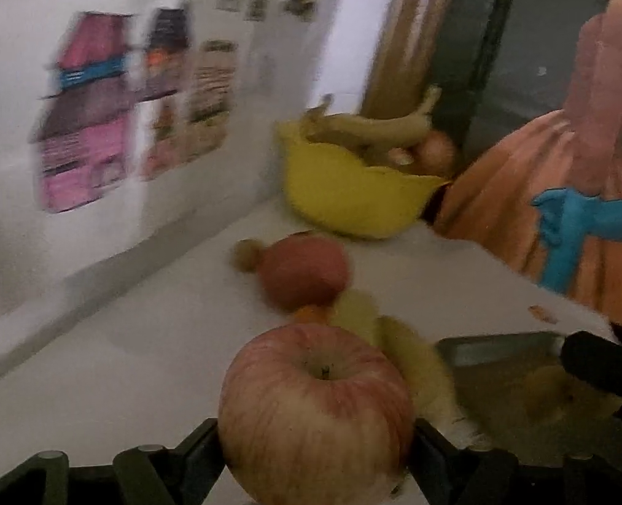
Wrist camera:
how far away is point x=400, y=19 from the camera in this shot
The camera is 57.0 cm from point x=400, y=19.
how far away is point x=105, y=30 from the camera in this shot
The camera is 21.1 cm from point x=105, y=30.
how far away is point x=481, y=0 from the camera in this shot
The camera is 71.4 cm from point x=481, y=0.
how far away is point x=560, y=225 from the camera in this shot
The camera is 79.8 cm from point x=560, y=225.
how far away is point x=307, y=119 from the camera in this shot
The camera is 58.9 cm from point x=307, y=119.
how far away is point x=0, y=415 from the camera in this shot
The camera is 17.9 cm from point x=0, y=415.
